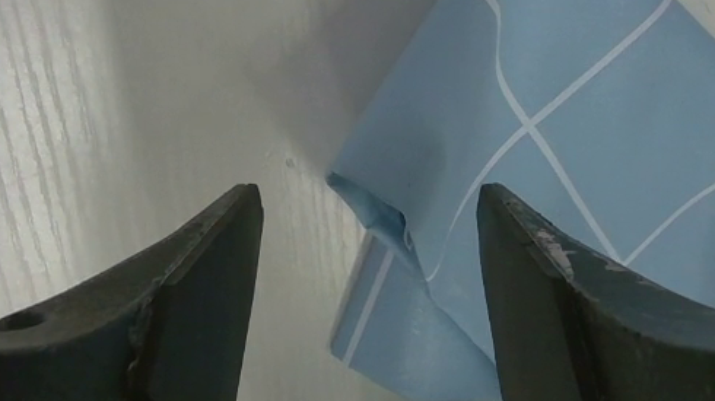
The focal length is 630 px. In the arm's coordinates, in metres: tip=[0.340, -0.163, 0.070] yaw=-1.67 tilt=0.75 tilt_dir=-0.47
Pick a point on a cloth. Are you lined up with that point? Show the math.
Cloth: pixel (565, 94)
Going straight down, the gripper lands at: (341, 168)
Error right in the image ≈ 0.083 m
Error up in the image ≈ 0.012 m
Image right, in the arm's axes = (cos(yaw), sin(yaw)) = (cos(-1.67), sin(-1.67)) = (-0.099, -0.995)
Image up, in the arm's axes = (-sin(yaw), cos(yaw)) = (0.995, -0.099)
Move = error right × image right + error up × image up = 0.083 × (-0.099, -0.995) + 0.012 × (0.995, -0.099) = (0.004, -0.084) m
New position = tip + move = (0.340, -0.163) + (0.004, -0.084) = (0.344, -0.247) m
Length of the move = √(0.004² + (-0.084)²) = 0.084 m
Lined up (within 0.02 m)? 0.084 ≥ 0.02, so no
